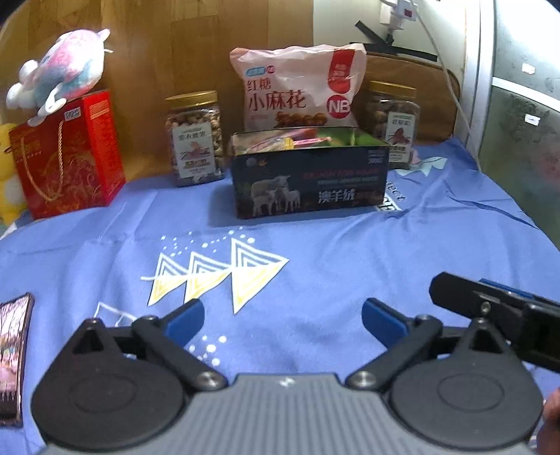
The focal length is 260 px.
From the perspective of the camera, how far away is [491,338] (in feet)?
0.217

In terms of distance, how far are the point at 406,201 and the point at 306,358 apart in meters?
0.284

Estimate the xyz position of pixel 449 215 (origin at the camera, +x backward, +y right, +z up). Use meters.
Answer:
(-0.319, 0.232, 0.034)

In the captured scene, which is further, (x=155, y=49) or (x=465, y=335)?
(x=155, y=49)

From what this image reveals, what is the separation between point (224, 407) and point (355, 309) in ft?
0.577

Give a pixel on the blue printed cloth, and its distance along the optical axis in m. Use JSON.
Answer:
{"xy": [314, 280], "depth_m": 0.236}

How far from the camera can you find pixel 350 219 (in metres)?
0.304

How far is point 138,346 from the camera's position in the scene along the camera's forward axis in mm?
79

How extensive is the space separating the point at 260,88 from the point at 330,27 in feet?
0.679

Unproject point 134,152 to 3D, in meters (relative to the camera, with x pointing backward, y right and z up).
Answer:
(-0.445, -0.310, 0.179)

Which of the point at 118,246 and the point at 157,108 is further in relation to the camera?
the point at 157,108

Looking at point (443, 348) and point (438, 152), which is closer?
point (443, 348)

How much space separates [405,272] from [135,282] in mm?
270

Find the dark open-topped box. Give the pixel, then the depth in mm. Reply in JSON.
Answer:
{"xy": [312, 182], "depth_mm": 311}

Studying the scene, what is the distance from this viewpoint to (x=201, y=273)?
24.4 cm

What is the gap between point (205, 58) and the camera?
0.375m

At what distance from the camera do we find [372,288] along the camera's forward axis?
22.5 cm

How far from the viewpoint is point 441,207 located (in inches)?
13.06

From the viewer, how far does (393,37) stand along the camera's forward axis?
39.7 centimetres
